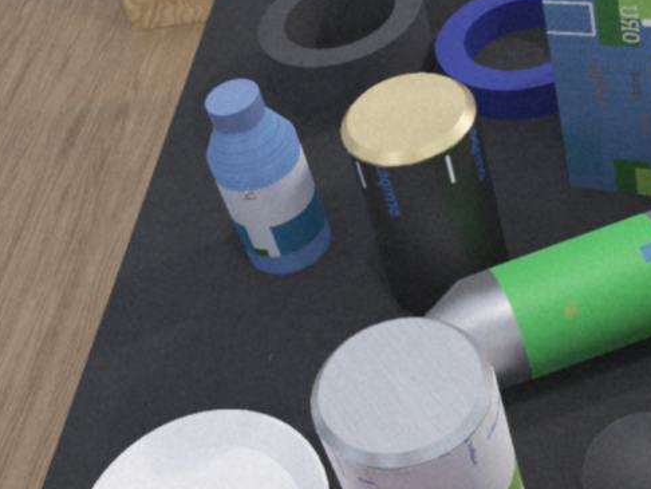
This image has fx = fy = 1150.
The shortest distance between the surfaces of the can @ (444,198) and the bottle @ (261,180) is 2.0 inches.
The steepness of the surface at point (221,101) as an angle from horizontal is 0°.
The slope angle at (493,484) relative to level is 90°.
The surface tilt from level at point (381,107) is 0°.
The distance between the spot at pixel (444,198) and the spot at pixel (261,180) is 4.6 inches.
